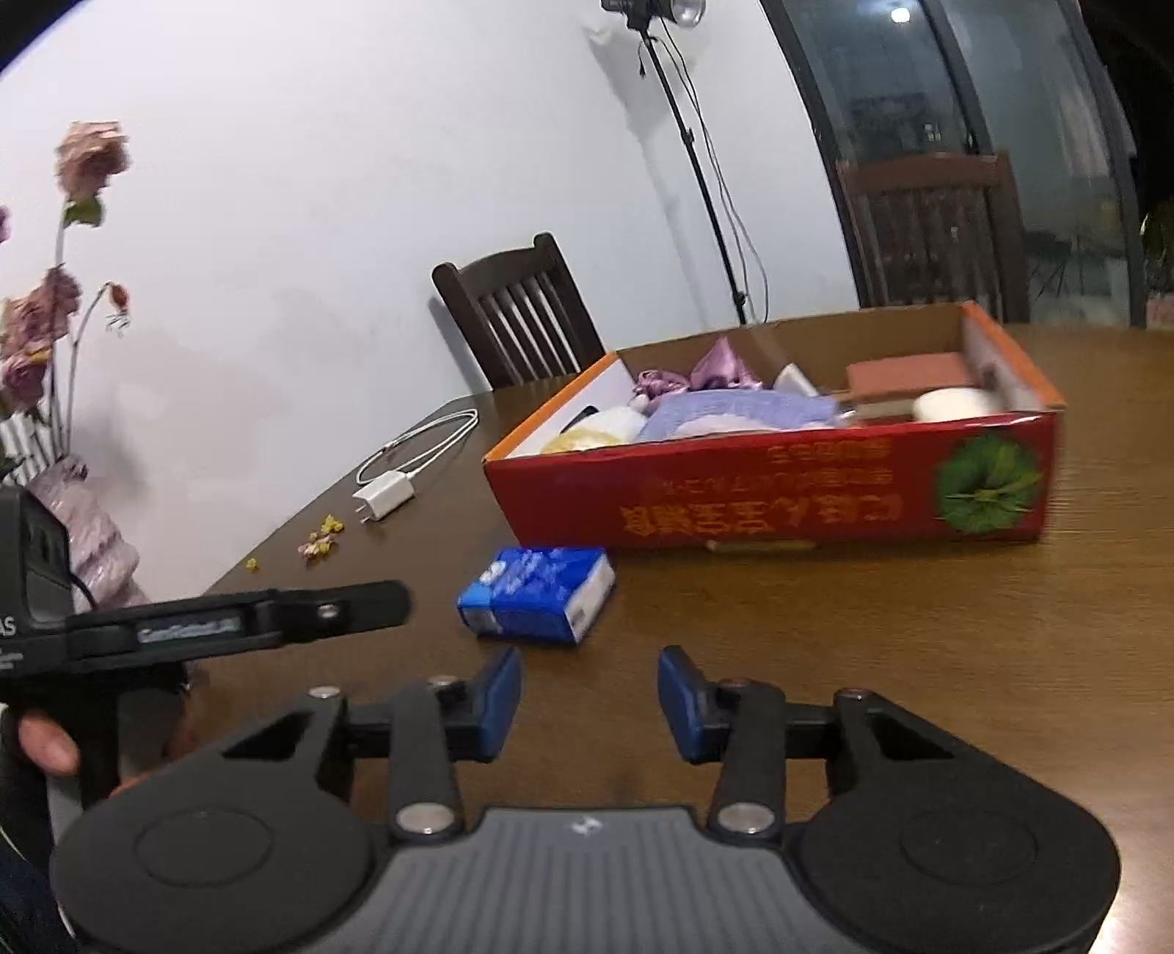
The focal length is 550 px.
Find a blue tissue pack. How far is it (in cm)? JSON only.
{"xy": [539, 594], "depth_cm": 27.7}
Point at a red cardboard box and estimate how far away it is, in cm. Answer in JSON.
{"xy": [778, 500], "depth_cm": 26.4}
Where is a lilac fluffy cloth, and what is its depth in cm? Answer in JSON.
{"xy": [741, 412], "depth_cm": 35.5}
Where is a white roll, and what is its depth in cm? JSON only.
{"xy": [954, 401], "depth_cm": 28.4}
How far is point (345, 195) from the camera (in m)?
0.717
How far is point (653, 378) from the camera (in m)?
0.485
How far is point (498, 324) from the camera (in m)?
0.962
